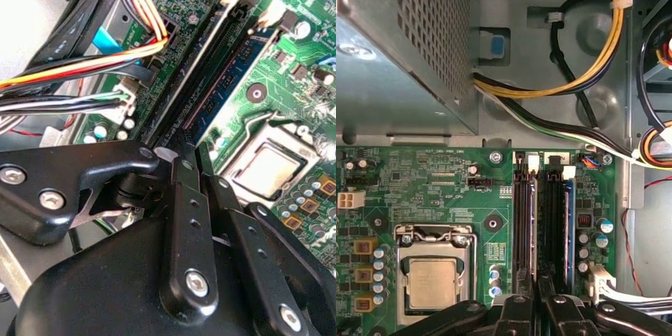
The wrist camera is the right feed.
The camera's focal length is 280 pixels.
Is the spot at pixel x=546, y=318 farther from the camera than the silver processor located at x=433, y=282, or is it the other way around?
silver processor located at x=433, y=282
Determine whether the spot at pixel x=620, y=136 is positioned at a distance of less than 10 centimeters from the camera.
No
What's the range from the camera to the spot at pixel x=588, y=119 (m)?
0.191
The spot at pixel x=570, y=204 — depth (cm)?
16.1
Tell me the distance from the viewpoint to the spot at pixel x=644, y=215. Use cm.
19.3
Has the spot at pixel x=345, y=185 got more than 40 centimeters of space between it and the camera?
No
